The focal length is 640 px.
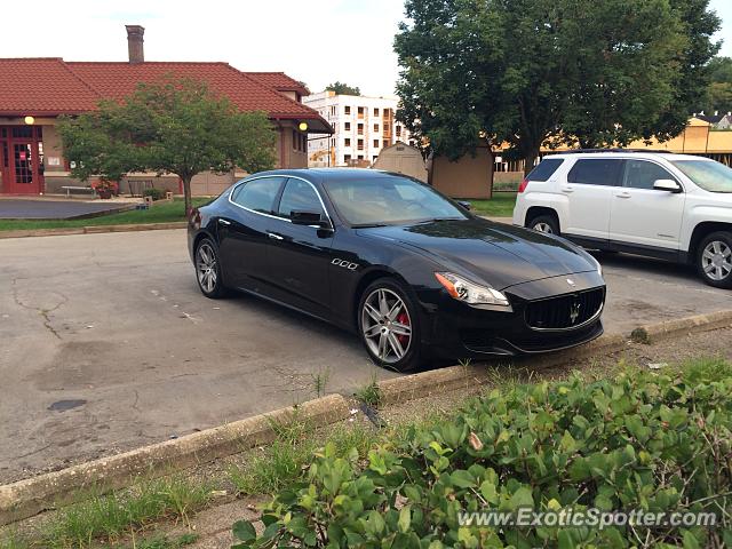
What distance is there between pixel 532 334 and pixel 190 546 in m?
2.88

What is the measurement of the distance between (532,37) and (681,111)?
43.2 ft

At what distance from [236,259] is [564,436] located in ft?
18.0

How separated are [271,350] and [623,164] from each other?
683cm

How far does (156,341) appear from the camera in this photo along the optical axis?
19.4 feet

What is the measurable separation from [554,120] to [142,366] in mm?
27547

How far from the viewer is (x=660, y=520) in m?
1.62

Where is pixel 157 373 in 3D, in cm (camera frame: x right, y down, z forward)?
(-164, 78, 499)

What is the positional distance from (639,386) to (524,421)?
741 mm

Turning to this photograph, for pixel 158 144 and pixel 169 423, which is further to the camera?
pixel 158 144

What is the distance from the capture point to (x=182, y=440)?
338 centimetres

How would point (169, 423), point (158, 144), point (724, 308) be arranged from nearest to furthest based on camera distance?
point (169, 423)
point (724, 308)
point (158, 144)

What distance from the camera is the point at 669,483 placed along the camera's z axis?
1.79 m

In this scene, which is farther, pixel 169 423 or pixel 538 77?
pixel 538 77

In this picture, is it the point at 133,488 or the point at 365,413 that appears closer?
the point at 133,488

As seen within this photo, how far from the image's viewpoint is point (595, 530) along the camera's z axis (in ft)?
4.98

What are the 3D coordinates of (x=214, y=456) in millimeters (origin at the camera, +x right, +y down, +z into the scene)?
(-814, 980, 3416)

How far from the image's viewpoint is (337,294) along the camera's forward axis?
5.48 metres

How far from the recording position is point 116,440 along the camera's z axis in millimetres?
3732

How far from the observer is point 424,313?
4.69 m

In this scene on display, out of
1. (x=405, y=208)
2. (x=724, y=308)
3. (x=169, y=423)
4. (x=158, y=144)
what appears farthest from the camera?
(x=158, y=144)

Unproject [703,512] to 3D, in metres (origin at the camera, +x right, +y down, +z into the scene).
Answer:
(0.89, 0.63, 1.68)

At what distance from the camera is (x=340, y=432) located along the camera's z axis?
3.63 metres
